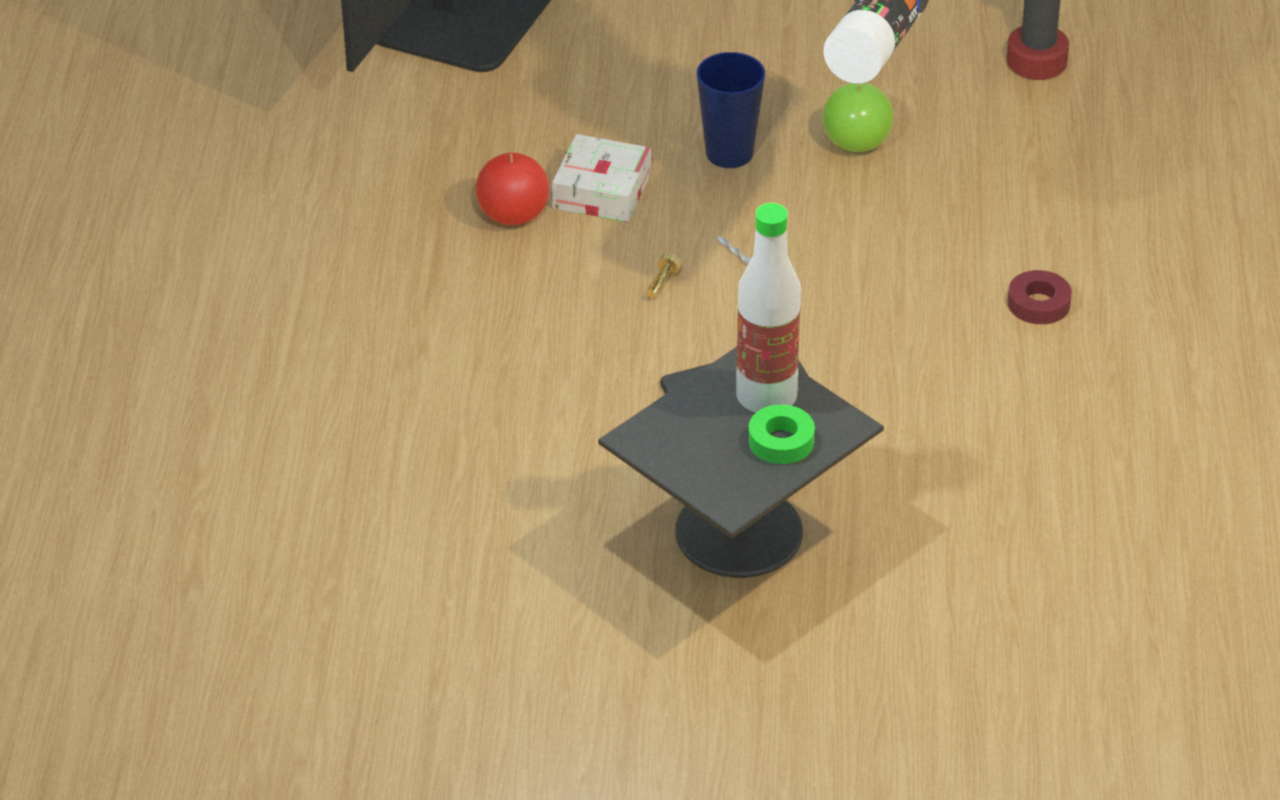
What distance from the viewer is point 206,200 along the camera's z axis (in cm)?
388.7

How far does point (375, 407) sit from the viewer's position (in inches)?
143.24

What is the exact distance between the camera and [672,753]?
328.7 centimetres

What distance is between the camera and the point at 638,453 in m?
3.383

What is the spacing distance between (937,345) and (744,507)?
18.24 inches

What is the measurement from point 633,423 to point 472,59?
2.593 ft

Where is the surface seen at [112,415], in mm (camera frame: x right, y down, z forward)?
(-549, 16, 3631)

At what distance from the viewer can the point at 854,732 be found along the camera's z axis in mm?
3305

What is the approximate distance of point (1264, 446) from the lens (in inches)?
141.31

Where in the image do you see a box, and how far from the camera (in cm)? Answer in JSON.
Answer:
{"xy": [601, 178], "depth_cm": 385.2}

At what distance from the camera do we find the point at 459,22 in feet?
13.484

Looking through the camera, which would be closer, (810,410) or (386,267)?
(810,410)

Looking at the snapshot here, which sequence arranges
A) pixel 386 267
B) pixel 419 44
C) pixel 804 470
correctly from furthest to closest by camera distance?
pixel 419 44, pixel 386 267, pixel 804 470

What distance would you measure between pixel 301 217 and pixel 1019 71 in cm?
85.0

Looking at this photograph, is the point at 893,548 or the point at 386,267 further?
the point at 386,267

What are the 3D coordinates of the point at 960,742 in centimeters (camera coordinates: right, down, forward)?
(30.2, 32.3, 329.5)

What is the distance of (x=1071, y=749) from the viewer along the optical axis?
10.787 ft

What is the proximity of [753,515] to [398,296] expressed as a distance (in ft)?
2.034
